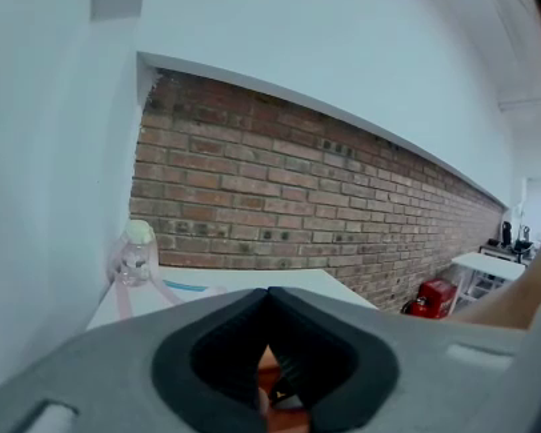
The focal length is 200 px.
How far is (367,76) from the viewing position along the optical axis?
2.256 ft

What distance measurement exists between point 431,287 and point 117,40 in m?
2.262

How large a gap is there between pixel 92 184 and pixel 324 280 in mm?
872

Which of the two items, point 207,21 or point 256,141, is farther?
point 256,141

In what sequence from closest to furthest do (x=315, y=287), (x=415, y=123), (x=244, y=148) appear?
(x=244, y=148) < (x=315, y=287) < (x=415, y=123)

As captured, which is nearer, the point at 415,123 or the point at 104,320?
the point at 104,320

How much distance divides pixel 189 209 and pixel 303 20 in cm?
82.2

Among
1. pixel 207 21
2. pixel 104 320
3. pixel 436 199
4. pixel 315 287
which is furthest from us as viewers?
pixel 436 199

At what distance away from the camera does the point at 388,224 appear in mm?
1096

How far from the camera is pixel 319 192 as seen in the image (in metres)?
0.868

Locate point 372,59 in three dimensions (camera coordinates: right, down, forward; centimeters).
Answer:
(46.4, -69.2, 68.5)

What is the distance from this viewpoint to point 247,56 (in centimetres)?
50.4

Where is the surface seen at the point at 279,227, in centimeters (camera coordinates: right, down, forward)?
(3.6, 4.4, 82.7)

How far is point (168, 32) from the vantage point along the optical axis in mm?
401

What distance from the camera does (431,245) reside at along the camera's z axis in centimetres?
138.4

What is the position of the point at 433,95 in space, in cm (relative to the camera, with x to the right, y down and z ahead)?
(102.4, -72.4, 91.0)

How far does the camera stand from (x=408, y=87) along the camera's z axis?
2.634 feet

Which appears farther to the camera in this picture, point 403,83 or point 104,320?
point 403,83

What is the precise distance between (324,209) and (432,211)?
1069 mm

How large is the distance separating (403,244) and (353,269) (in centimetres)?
45.8

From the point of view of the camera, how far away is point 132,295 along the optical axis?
0.478 metres

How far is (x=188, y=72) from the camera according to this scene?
524 millimetres

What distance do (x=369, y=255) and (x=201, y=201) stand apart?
0.933 metres
